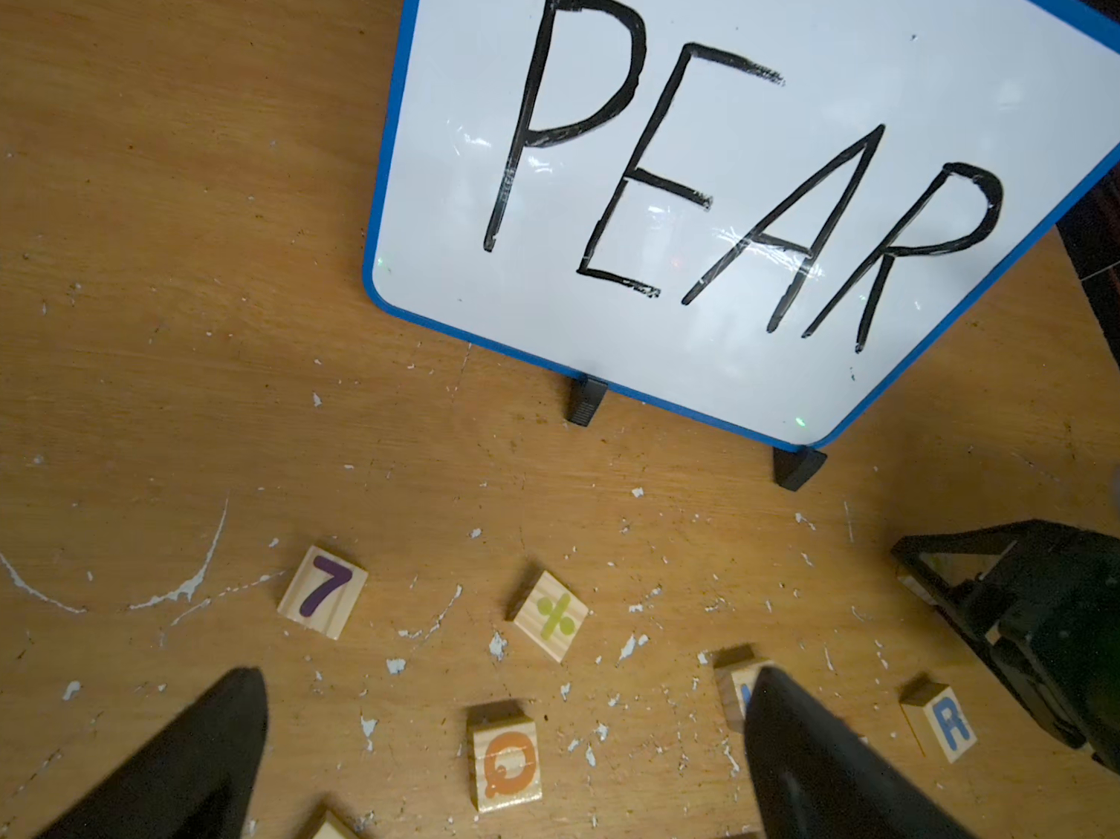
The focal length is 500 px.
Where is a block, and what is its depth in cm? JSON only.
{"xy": [325, 586], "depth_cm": 22.5}
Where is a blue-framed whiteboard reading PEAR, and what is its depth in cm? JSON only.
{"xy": [717, 171], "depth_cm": 22.4}
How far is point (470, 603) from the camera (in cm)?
25.3
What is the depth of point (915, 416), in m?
0.395
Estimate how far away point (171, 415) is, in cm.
24.2
